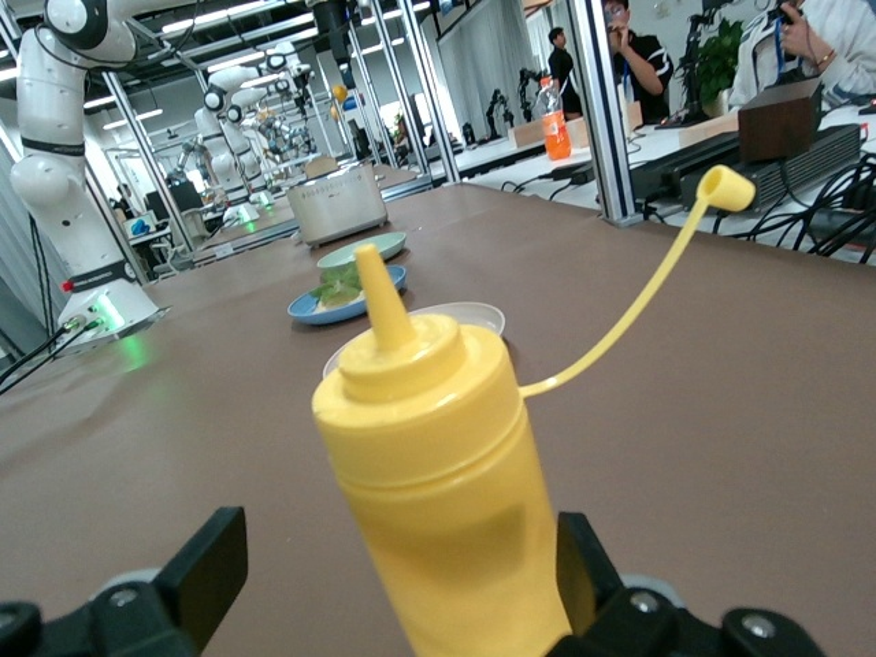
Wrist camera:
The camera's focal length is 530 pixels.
1. State the lateral offset of the yellow squeeze bottle near column 420, row 416 with respect to the gripper tips.
right: 0.5 centimetres
